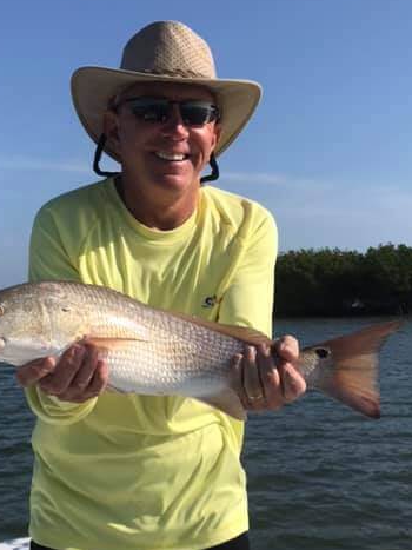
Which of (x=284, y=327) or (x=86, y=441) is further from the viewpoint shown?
(x=284, y=327)

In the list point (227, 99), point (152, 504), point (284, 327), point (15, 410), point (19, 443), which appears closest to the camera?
point (152, 504)

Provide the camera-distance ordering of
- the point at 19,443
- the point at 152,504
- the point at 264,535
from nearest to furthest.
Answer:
the point at 152,504 < the point at 264,535 < the point at 19,443

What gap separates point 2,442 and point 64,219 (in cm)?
1619

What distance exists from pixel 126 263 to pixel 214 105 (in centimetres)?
71

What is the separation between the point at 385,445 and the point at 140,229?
1487 cm

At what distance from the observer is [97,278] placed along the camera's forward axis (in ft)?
9.16

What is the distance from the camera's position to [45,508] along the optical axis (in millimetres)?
2559

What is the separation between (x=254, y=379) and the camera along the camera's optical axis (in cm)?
280

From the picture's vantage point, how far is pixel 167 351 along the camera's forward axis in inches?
106

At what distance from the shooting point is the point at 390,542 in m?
10.5

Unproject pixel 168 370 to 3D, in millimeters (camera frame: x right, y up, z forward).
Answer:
(-136, -349, 2705)

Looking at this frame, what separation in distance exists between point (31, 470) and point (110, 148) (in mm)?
13021

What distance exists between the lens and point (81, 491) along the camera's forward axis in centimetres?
252

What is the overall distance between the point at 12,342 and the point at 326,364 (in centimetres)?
129

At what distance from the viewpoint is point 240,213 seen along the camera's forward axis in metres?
2.97

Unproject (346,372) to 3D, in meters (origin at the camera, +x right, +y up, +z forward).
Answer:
(0.59, -0.41, 3.13)

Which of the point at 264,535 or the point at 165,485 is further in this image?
the point at 264,535

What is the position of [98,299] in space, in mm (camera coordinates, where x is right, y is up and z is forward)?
(-391, -91, 2698)

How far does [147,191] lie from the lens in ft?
9.26

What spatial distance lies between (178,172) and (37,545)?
4.75ft

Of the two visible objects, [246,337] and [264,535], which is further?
[264,535]

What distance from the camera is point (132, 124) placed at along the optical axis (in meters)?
2.83
